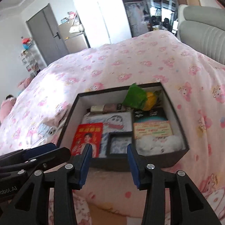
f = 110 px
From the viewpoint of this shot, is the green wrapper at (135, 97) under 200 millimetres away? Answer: nope
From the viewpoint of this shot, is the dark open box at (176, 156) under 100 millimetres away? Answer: nope
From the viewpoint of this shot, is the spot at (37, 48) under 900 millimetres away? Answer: nope
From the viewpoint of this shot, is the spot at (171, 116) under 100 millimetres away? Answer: nope
